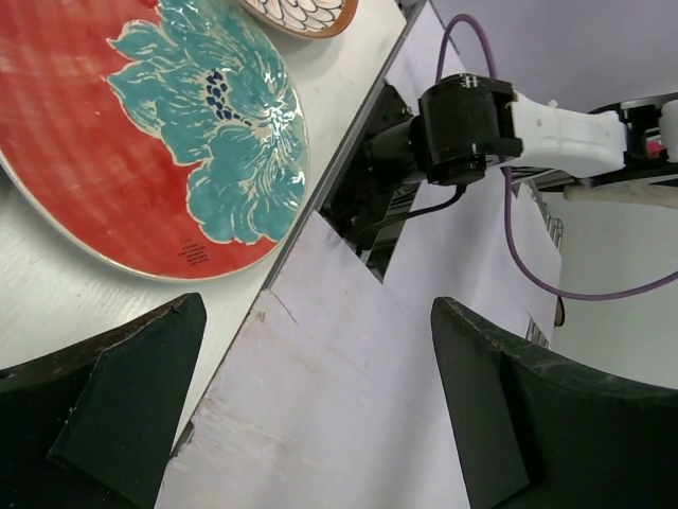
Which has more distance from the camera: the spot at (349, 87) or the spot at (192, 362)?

the spot at (349, 87)

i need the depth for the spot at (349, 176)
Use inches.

16.3 inches

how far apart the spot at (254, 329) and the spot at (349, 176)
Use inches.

7.1 inches

